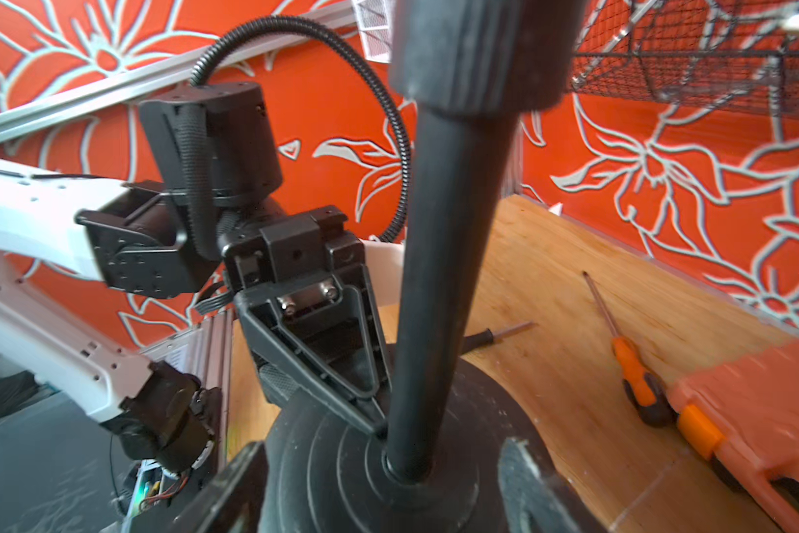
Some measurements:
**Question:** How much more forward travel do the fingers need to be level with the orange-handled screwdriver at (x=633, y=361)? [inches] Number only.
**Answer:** 9.8

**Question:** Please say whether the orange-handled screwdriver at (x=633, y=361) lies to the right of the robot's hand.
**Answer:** Yes.

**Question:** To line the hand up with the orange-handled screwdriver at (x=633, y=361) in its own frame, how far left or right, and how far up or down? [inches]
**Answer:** right: 11.7, down: 7.1

